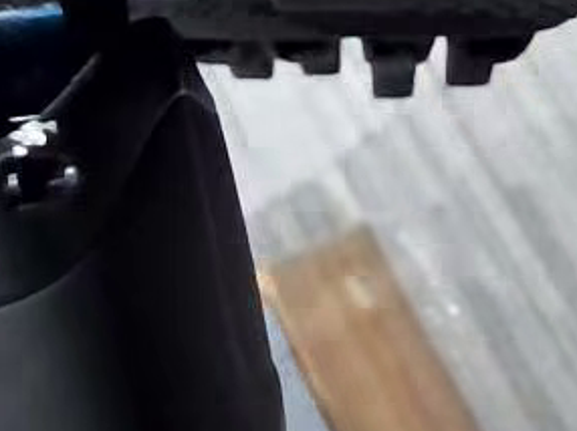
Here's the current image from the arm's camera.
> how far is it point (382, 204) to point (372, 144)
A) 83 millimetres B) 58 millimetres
A
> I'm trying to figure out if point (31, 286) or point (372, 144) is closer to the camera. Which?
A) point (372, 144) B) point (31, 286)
B
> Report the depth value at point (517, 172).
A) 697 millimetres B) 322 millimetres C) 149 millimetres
A
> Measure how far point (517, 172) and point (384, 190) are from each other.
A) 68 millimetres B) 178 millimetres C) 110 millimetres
B
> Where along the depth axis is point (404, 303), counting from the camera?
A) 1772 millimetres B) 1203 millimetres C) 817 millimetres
C
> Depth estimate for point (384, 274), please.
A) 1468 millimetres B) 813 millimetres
B
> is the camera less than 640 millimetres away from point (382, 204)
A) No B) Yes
A
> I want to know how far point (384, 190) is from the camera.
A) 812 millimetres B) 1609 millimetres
A
